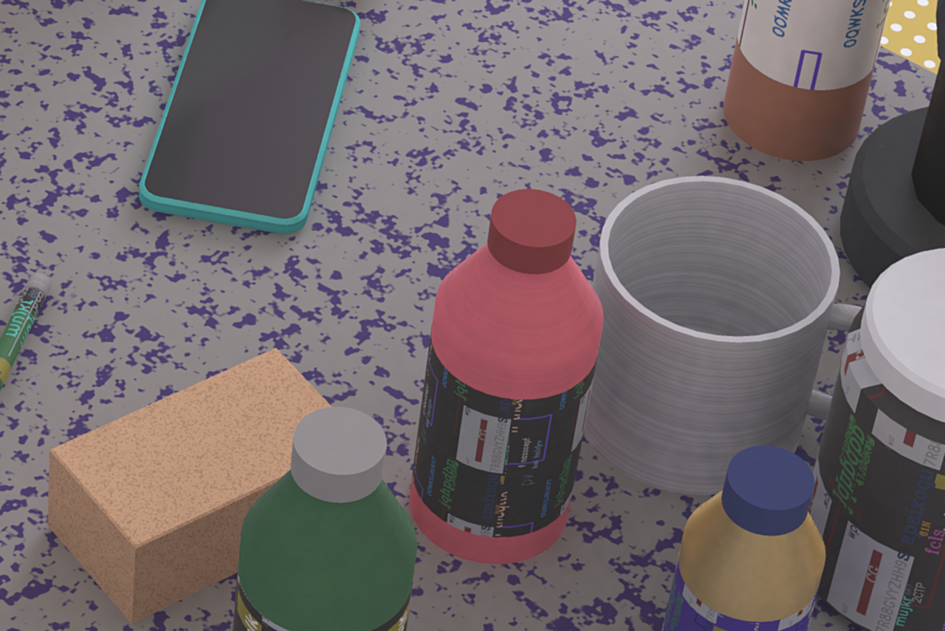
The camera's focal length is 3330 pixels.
Of the mug near column 717, row 285 and the bottle near column 750, row 550, is the latter farther from the camera?
Options: No | Yes
Answer: No
What's the straight distance from the box near column 176, row 482 over to the mug near column 717, row 285?
Options: 35.0 cm | 24.9 cm
Answer: 24.9 cm
distance from camera to the box near column 176, row 482?
Options: 75.6 cm | 119.8 cm
Answer: 119.8 cm
distance from camera to the spot at pixel column 346, row 610?
Options: 194.8 cm | 352.1 cm | 636.3 cm | 107.8 cm
Answer: 107.8 cm
Any idea how far the spot at pixel column 346, row 610 is from the spot at pixel column 182, row 511?
Options: 12.9 cm | 22.2 cm
Answer: 12.9 cm
Depth to the spot at pixel column 720, row 411, please.
Options: 415.6 cm | 758.8 cm | 124.7 cm | 227.6 cm
Answer: 124.7 cm
How much farther off is the spot at pixel column 379, row 3 than the spot at pixel column 933, row 484?
Options: 30.4 cm | 15.0 cm
Answer: 30.4 cm
